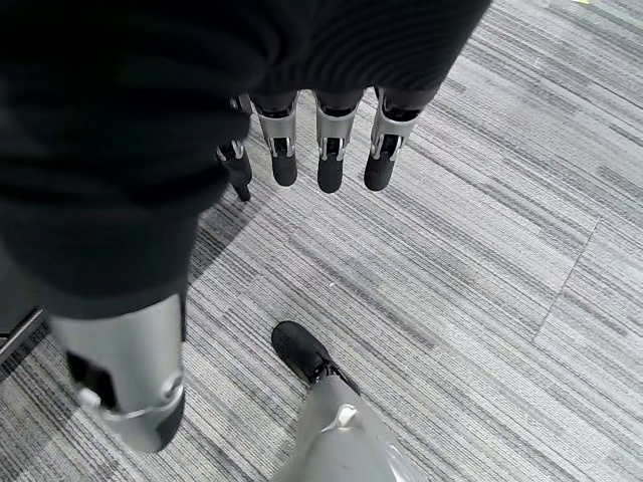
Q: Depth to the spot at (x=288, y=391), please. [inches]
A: 21.1 in.
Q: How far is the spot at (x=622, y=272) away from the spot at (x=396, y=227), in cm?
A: 42.1 cm.
